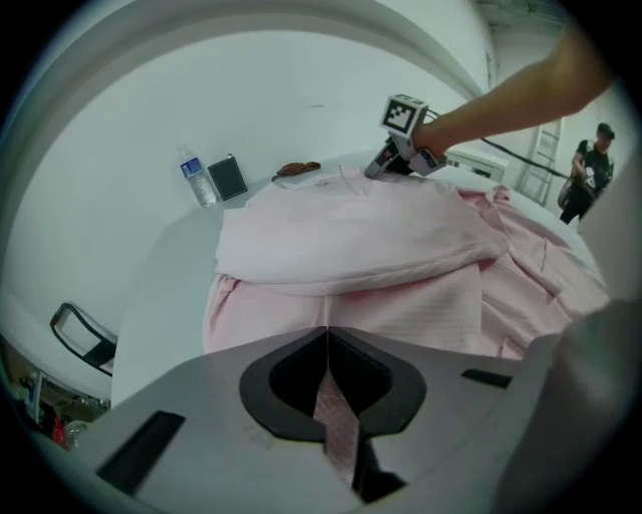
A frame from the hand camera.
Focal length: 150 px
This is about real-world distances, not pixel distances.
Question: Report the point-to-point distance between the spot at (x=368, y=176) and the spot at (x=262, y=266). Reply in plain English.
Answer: A straight line from the spot at (x=368, y=176) to the spot at (x=262, y=266) would be 327 millimetres long.

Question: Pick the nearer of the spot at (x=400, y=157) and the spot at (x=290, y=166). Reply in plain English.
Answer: In the depth comparison of the spot at (x=400, y=157) and the spot at (x=290, y=166), the closer one is the spot at (x=400, y=157).

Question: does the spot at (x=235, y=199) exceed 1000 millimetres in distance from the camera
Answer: No

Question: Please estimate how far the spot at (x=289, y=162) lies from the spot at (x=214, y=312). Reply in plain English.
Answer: The Euclidean distance from the spot at (x=289, y=162) to the spot at (x=214, y=312) measures 594 millimetres.

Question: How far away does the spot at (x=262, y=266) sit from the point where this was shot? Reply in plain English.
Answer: The distance from the camera to the spot at (x=262, y=266) is 155 millimetres.

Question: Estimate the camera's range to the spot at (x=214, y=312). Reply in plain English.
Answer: The estimated depth of the spot at (x=214, y=312) from the camera is 137 millimetres.

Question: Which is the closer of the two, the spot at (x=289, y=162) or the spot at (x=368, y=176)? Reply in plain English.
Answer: Of the spot at (x=289, y=162) and the spot at (x=368, y=176), the one in front from the camera's view is the spot at (x=368, y=176).

